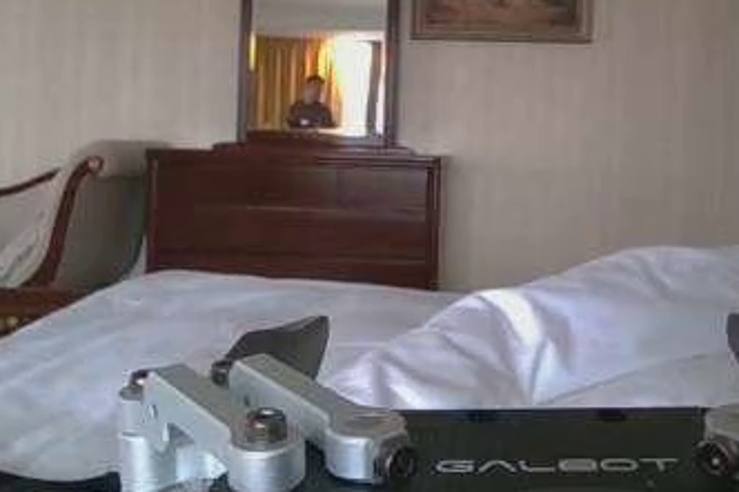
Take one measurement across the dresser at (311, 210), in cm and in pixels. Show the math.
True size ≈ 115.4 cm
Endpoints: (149, 199), (440, 219)
Size in pixels = √((440 − 149)² + (219 − 199)²) = 292 px
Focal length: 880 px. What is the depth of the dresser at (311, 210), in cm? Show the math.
Distance from the camera = focal length × true size ÷ size in pixels = 880 × 115.4 ÷ 292 = 347.8 cm
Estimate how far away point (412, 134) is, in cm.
389.6
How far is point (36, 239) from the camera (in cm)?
326.8
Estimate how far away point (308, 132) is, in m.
3.880
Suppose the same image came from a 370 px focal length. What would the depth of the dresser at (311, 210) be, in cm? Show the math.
Distance from the camera = focal length × true size ÷ size in pixels = 370 × 115.4 ÷ 292 = 146.2 cm
